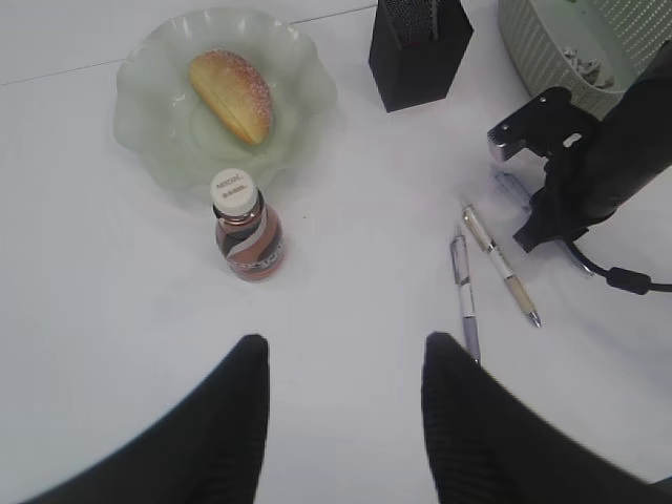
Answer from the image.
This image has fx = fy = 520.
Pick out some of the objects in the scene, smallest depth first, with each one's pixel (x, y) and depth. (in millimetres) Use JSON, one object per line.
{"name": "brown bottle", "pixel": [249, 234], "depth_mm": 407}
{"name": "black box", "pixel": [406, 75], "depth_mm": 518}
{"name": "pen", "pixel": [458, 246], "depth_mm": 523}
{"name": "pen", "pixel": [473, 222], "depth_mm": 537}
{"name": "pale green bowl", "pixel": [159, 117], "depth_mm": 544}
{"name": "pen", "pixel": [509, 183], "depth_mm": 557}
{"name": "grey green basket", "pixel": [624, 36], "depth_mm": 608}

